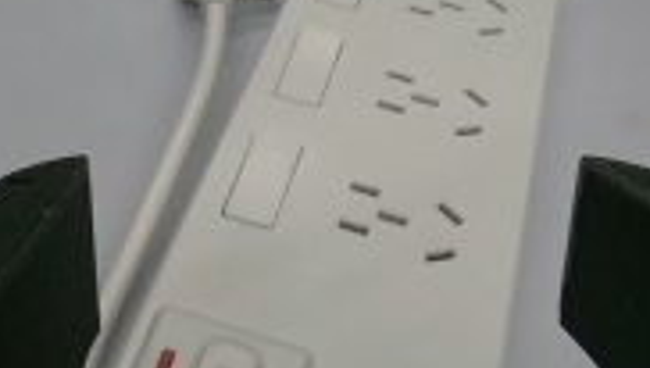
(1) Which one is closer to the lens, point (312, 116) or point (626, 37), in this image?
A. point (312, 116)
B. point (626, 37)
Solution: A
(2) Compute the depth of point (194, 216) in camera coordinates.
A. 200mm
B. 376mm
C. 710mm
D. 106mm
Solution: A
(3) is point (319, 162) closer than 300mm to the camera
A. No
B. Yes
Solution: B
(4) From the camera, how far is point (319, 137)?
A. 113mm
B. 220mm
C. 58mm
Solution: B
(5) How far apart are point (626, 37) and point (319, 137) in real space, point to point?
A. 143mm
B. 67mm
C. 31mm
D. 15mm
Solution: A
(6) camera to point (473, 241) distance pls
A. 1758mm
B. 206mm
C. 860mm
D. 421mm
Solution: B
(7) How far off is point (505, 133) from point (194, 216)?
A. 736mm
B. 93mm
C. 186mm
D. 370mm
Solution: B
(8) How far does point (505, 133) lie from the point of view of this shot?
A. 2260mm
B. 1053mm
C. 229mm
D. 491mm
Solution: C
